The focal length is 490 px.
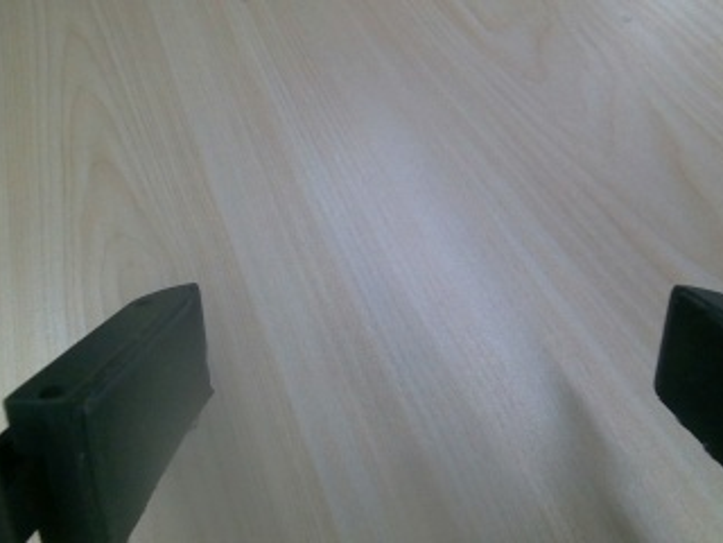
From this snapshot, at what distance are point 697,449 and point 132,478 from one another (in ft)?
0.413

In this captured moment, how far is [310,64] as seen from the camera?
19.5 cm

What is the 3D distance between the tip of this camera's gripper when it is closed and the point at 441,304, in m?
0.033

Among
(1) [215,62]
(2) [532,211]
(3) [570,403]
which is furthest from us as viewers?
(1) [215,62]

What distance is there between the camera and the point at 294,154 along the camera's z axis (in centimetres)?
17.6

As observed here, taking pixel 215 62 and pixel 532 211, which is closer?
pixel 532 211

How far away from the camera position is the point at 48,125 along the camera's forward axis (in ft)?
0.660

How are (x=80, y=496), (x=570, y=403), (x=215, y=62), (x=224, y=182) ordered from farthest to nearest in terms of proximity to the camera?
(x=215, y=62)
(x=224, y=182)
(x=570, y=403)
(x=80, y=496)

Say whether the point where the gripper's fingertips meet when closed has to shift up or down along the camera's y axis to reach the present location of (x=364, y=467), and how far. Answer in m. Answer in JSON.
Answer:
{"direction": "down", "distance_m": 0.044}

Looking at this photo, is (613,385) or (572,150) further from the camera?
(572,150)

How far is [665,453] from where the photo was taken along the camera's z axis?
0.118 meters

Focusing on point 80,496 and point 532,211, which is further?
point 532,211

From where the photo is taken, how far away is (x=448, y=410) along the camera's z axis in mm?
130

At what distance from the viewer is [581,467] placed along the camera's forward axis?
12.0 centimetres

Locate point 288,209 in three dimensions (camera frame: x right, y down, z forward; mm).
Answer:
(-24, -21, 166)

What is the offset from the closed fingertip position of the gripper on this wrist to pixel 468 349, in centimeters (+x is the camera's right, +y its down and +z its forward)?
(1.6, 1.5, 2.5)

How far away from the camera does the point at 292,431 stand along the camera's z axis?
0.134 m

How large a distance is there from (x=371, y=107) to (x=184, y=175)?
2.84 inches

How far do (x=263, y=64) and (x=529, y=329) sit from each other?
14.6 cm

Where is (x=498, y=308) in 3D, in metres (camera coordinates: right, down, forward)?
(0.040, 0.011, 0.141)

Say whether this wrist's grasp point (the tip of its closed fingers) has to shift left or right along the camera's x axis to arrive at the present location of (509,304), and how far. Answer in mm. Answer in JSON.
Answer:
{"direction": "right", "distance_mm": 29}

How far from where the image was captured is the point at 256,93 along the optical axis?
192mm

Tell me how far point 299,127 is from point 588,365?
0.413 feet

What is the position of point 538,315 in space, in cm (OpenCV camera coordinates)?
(5.1, 1.3, 13.8)

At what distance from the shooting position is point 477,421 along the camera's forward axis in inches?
5.05

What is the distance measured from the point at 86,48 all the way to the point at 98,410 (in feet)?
0.696
